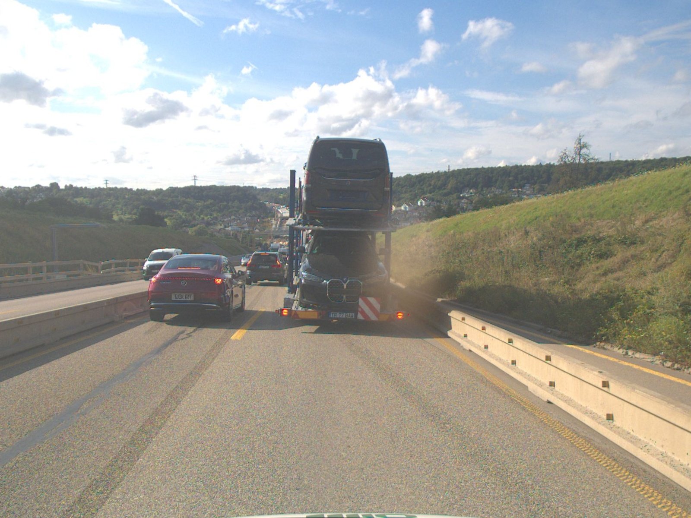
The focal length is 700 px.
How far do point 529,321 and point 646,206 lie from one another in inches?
818

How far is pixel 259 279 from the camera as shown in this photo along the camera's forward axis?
3390 centimetres

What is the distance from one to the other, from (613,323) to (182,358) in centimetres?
735

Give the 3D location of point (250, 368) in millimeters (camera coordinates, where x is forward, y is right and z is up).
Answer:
(9437, -1285, -1421)

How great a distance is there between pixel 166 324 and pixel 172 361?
516 centimetres

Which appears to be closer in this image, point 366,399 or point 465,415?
point 465,415

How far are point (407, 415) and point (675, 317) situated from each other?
6.14m

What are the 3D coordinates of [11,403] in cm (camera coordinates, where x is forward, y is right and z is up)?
(690, -335, -138)

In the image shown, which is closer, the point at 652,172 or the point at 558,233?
the point at 558,233

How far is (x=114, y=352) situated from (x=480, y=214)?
65.2 meters

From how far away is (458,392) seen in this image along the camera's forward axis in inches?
311

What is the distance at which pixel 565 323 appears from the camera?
14.0 m

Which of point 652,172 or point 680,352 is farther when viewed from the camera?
point 652,172

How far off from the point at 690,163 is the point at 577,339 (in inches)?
1197

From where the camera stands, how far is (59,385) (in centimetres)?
792

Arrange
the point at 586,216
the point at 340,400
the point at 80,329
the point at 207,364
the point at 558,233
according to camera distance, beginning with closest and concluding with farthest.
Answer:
1. the point at 340,400
2. the point at 207,364
3. the point at 80,329
4. the point at 558,233
5. the point at 586,216

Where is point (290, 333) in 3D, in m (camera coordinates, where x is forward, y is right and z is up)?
(13.73, -1.09, -1.39)

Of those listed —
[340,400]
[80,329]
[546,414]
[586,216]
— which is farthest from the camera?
[586,216]

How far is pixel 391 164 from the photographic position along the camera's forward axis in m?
14.0

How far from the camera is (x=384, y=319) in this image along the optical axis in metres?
13.8

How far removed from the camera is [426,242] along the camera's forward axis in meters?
78.0

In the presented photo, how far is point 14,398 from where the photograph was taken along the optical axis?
711 cm

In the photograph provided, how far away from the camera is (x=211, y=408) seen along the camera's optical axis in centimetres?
680
